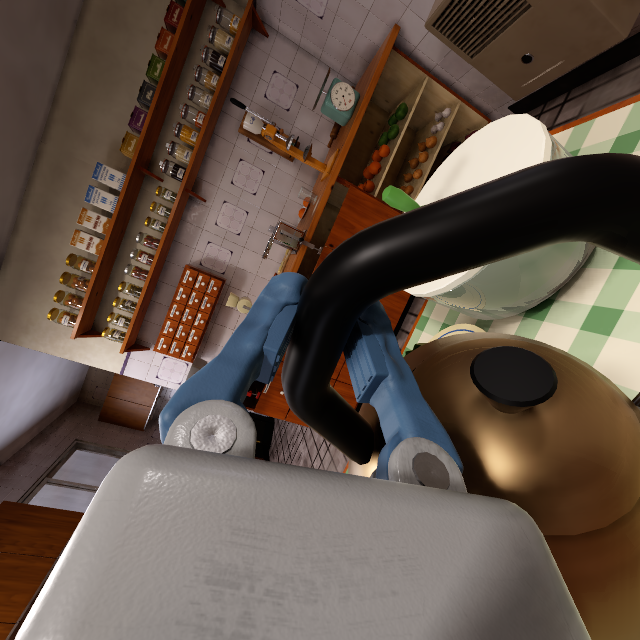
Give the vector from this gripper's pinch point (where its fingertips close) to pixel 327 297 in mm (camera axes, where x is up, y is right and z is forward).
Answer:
(0, 1, -36)

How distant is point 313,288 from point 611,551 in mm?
136

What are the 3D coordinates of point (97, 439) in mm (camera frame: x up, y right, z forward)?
(-1406, -2618, 3501)

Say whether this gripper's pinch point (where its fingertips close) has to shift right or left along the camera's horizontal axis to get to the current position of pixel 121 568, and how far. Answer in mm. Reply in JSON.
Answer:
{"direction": "left", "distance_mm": 23}

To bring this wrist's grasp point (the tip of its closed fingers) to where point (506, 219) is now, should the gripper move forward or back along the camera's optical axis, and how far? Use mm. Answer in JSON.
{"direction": "back", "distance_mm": 52}

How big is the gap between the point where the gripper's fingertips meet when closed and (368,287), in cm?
4.2

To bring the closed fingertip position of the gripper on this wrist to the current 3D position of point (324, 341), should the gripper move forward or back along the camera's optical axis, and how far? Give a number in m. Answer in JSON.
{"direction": "back", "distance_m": 0.026}

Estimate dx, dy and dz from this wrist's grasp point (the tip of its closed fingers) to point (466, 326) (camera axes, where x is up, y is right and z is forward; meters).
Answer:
(-0.017, 0.229, 0.345)

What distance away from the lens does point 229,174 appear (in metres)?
2.029

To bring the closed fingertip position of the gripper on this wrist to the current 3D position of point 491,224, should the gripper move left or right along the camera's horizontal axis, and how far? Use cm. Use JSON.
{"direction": "right", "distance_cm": 4.0}

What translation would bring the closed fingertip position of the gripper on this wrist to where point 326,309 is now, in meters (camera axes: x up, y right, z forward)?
(-0.003, 0.001, -0.034)

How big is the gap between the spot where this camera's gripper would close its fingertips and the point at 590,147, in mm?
514

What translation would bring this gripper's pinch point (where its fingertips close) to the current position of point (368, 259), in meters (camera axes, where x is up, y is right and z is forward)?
(0.010, 0.012, -0.043)

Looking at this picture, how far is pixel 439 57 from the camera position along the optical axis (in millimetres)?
1609

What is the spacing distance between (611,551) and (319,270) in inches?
5.44

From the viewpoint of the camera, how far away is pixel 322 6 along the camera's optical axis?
1.611 meters

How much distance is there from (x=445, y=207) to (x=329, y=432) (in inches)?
4.15

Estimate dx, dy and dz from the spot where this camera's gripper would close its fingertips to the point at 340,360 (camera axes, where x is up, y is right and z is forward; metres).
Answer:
(-0.270, 0.132, 1.816)

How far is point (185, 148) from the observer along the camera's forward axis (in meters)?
1.821

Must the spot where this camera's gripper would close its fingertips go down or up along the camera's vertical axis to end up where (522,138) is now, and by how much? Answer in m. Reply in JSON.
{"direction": "up", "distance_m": 0.187}
